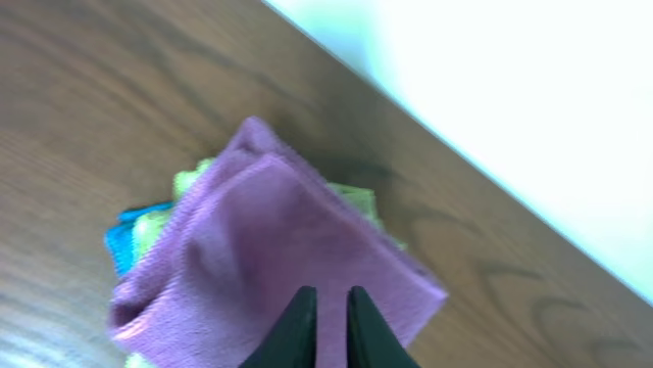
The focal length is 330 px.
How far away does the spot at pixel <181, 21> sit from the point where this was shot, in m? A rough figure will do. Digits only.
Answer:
0.27
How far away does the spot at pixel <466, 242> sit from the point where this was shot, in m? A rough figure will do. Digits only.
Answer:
0.35
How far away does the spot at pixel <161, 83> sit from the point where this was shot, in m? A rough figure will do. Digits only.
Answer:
0.26
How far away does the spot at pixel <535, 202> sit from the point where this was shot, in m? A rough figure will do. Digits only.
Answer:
0.40
